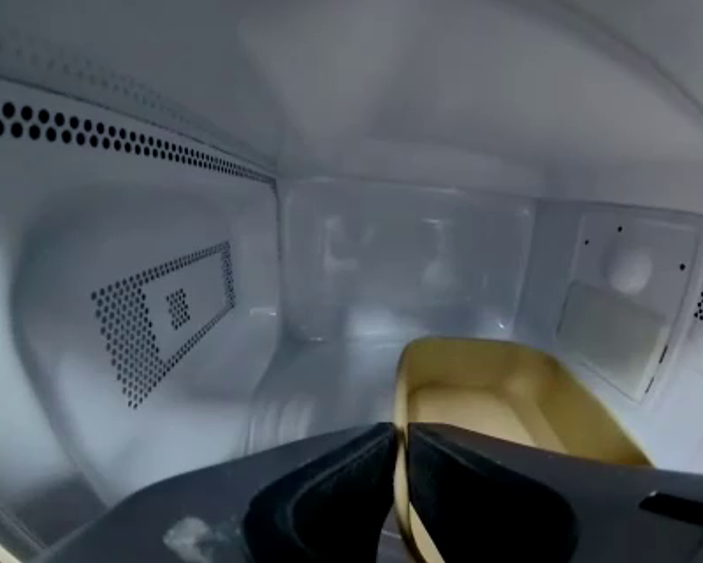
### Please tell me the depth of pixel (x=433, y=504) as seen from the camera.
7.4 cm

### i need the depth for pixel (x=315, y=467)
6.6 cm

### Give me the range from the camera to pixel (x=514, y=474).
5.1 cm

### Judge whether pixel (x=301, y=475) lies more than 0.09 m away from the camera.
no

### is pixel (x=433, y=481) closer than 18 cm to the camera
yes

